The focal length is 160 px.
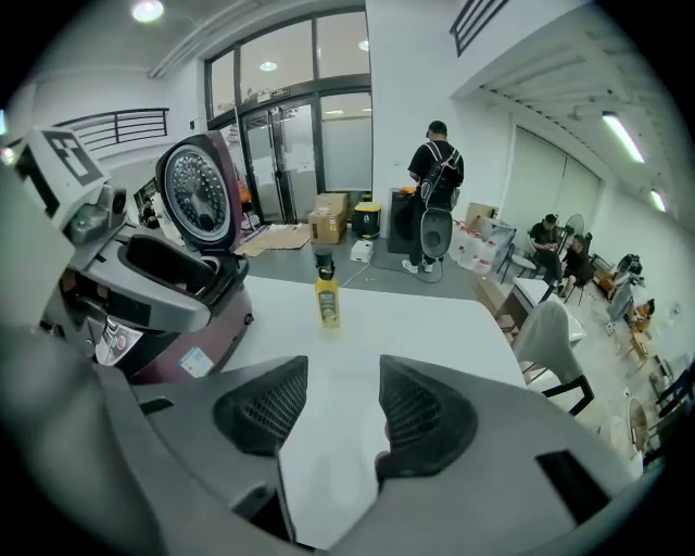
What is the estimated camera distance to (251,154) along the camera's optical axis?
2.639 meters

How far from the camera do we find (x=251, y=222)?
3.156 m

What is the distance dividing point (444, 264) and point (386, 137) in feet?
6.944

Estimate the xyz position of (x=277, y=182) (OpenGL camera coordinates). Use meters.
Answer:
(-1.344, 1.838, -2.908)

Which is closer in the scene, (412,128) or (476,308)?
(476,308)

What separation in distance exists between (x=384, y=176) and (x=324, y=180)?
112.0 centimetres

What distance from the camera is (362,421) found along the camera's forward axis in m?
0.224

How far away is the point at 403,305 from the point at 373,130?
9.278 ft

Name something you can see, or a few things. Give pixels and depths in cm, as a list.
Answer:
- person (434,179): 113.0 cm

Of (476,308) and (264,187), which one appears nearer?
(476,308)

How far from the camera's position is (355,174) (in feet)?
8.765

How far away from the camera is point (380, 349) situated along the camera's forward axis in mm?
345

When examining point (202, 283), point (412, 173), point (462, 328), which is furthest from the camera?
point (412, 173)

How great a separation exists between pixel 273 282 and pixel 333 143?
2964 mm

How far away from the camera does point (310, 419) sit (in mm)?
228

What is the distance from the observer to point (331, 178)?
9.156ft

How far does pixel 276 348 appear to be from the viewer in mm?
349

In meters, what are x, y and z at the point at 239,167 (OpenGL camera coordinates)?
(-2.234, 2.274, -2.772)
